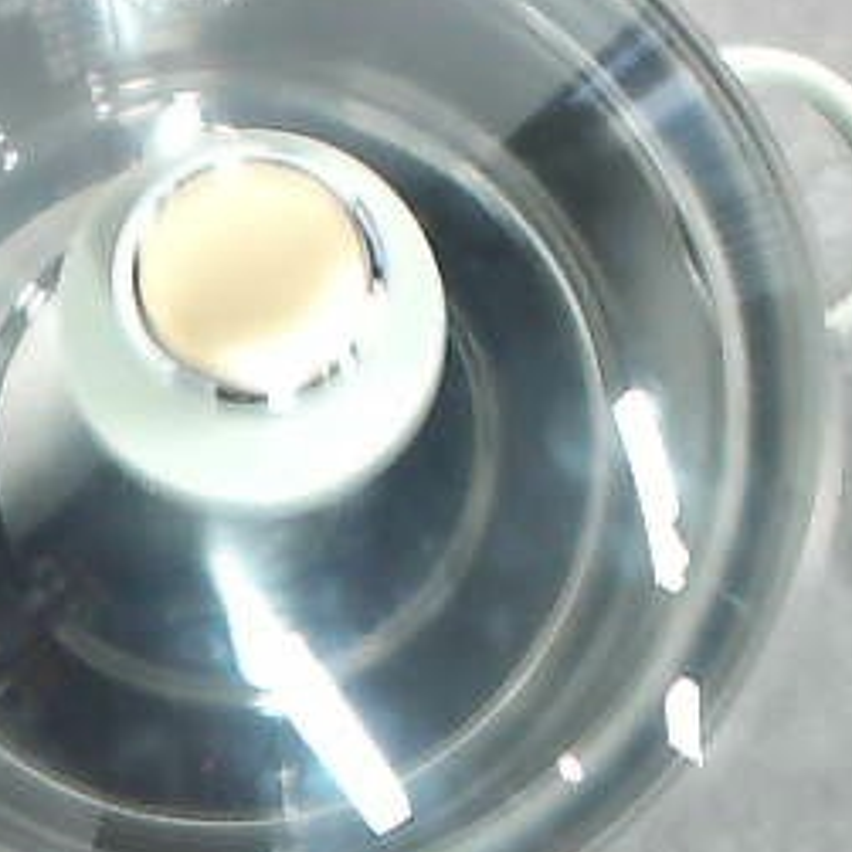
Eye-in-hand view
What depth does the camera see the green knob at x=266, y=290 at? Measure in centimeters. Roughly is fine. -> 26
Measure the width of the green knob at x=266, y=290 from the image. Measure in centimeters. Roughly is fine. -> 7
